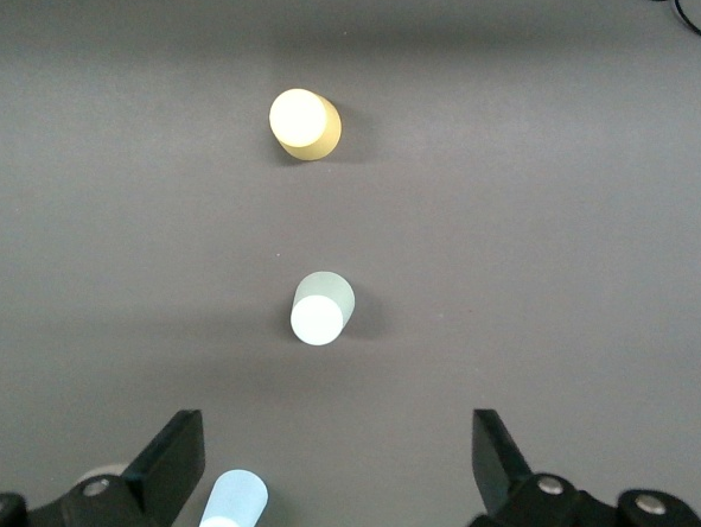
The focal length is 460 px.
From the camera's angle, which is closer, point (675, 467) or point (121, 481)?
point (121, 481)

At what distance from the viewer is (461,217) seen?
0.56 metres

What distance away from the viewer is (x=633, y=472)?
60.1cm

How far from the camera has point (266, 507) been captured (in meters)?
0.64

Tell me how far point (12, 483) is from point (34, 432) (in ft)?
0.29

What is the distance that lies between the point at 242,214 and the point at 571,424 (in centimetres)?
50.3

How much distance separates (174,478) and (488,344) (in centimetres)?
50.6

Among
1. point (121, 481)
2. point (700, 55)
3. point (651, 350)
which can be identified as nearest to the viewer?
point (121, 481)

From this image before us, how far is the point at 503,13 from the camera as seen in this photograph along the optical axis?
20.22 inches

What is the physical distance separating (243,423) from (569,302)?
45.2 centimetres

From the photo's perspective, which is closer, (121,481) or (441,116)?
(121,481)

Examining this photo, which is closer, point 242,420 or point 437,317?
point 437,317

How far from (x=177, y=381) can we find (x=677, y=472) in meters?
0.68

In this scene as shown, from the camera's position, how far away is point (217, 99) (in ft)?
1.79

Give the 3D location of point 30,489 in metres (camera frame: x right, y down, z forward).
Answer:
(-0.451, 0.318, 0.649)

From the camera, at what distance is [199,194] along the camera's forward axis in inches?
22.25

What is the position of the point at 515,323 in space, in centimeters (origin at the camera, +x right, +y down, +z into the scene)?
(20.8, 7.6, 57.4)

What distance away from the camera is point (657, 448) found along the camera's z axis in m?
0.59

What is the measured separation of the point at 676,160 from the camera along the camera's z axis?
53.1 cm

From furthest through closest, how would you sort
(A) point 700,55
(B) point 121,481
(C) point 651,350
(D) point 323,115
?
(C) point 651,350 → (A) point 700,55 → (D) point 323,115 → (B) point 121,481

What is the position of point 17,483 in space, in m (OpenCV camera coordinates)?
(-0.468, 0.309, 0.648)

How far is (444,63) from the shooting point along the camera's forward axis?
0.53 metres

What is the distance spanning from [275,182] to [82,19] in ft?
0.95
